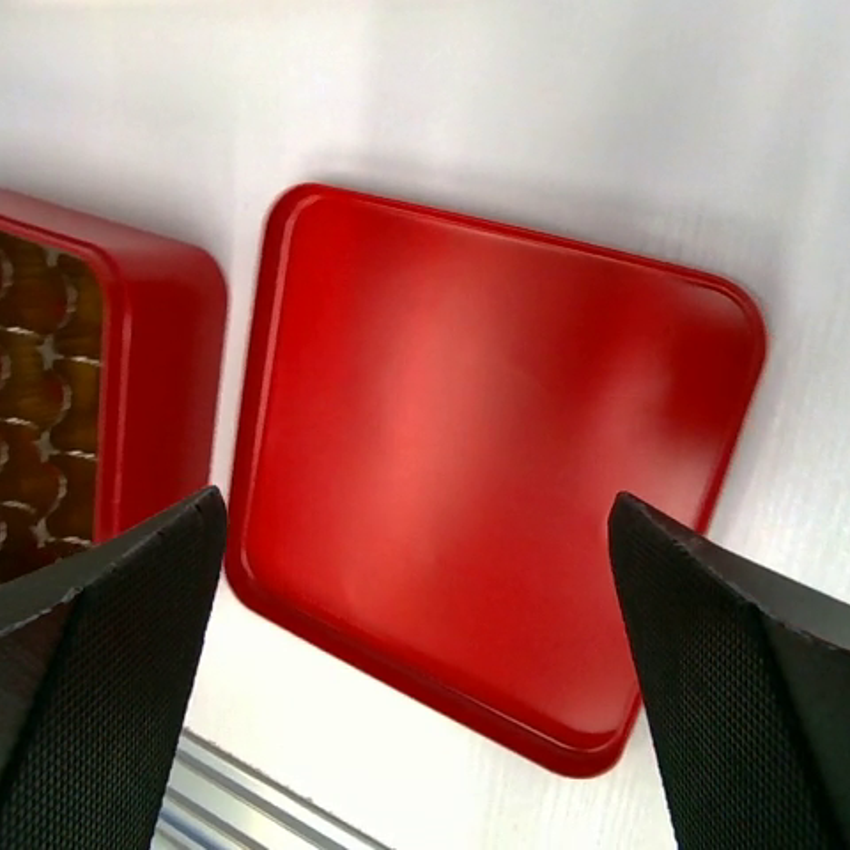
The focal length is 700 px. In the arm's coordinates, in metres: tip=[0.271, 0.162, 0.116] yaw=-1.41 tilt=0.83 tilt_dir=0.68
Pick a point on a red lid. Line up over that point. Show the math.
Red lid: pixel (463, 381)
Where the gripper would land: (560, 430)
Offset right in the image ≈ -0.036 m
Offset up in the image ≈ 0.014 m
Image right, in the arm's axes = (cos(yaw), sin(yaw)) = (cos(-1.41), sin(-1.41)) = (0.160, -0.987)
Image up, in the arm's axes = (-sin(yaw), cos(yaw)) = (0.987, 0.160)
Move = offset right × image right + offset up × image up = -0.036 × (0.160, -0.987) + 0.014 × (0.987, 0.160) = (0.008, 0.038) m
Goal = tip + move = (0.271, 0.162) + (0.008, 0.038) = (0.279, 0.200) m
Length of the move = √(0.008² + 0.038²) = 0.039 m
Lined up before moving (within 0.02 m)? 0.039 ≥ 0.02, so no
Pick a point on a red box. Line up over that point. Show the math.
Red box: pixel (41, 344)
Where the gripper would land: (560, 430)
Offset right in the image ≈ -0.212 m
Offset up in the image ≈ 0.024 m
Image right, in the arm's axes = (cos(yaw), sin(yaw)) = (cos(-1.41), sin(-1.41)) = (0.160, -0.987)
Image up, in the arm's axes = (-sin(yaw), cos(yaw)) = (0.987, 0.160)
Move = offset right × image right + offset up × image up = -0.212 × (0.160, -0.987) + 0.024 × (0.987, 0.160) = (-0.010, 0.213) m
Goal = tip + move = (0.271, 0.162) + (-0.010, 0.213) = (0.261, 0.375) m
Length of the move = √((-0.010)² + 0.213²) = 0.213 m
Lined up before moving (within 0.02 m)? 0.213 ≥ 0.02, so no
